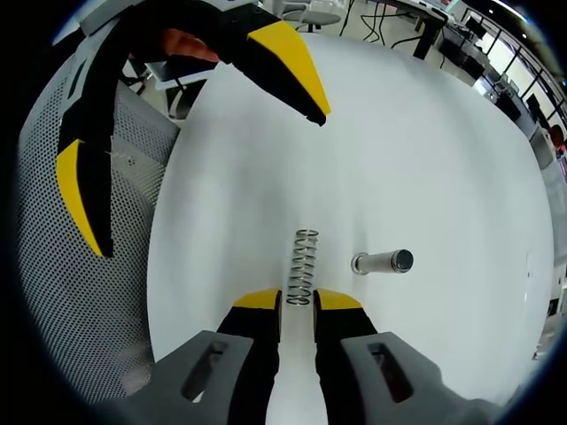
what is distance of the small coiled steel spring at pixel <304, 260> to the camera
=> around 12.6 cm
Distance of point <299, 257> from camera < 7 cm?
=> no
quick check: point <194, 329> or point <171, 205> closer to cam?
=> point <194, 329>
